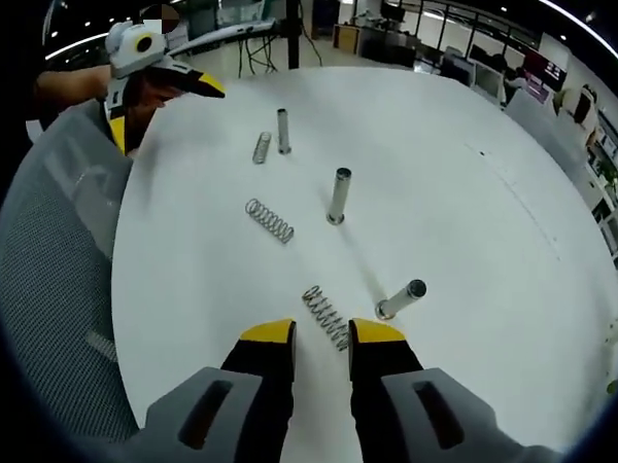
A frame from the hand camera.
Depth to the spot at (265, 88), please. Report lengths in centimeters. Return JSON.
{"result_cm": 39.8}
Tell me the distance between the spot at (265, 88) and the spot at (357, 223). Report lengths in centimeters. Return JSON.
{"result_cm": 38.9}
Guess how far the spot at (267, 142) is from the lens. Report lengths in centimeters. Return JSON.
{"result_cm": 26.0}
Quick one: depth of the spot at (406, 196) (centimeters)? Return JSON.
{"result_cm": 22.2}
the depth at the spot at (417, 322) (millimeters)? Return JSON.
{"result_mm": 148}
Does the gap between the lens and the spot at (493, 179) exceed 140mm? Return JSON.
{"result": true}
